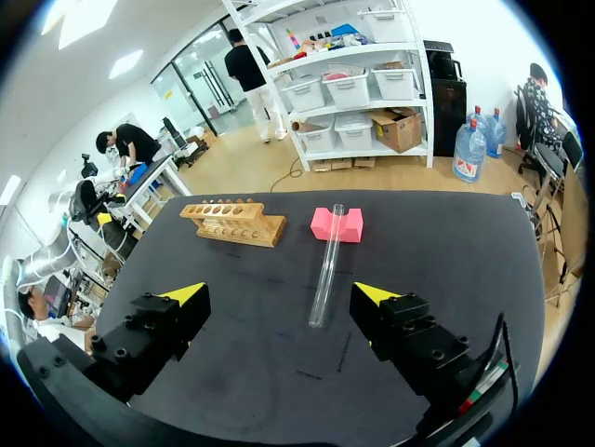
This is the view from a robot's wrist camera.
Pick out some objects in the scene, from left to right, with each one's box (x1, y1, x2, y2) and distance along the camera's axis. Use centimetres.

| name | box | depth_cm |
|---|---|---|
| wooden test tube rack | [179, 199, 286, 248] | 38.9 |
| white plastic bin | [282, 75, 325, 112] | 122.9 |
| white metal shelf | [289, 88, 427, 121] | 106.4 |
| white plastic bin | [297, 115, 337, 153] | 155.8 |
| white metal shelf | [305, 138, 428, 161] | 139.2 |
| pink foam block | [311, 208, 364, 243] | 28.6 |
| brown cardboard box | [312, 160, 332, 172] | 177.5 |
| white plastic bin | [322, 70, 370, 109] | 102.6 |
| brown cardboard box | [331, 158, 352, 170] | 167.9 |
| white plastic bin | [335, 113, 373, 151] | 133.9 |
| brown cardboard box | [354, 156, 376, 168] | 153.0 |
| brown cardboard box | [367, 108, 421, 153] | 112.9 |
| white plastic bin | [372, 68, 419, 100] | 91.0 |

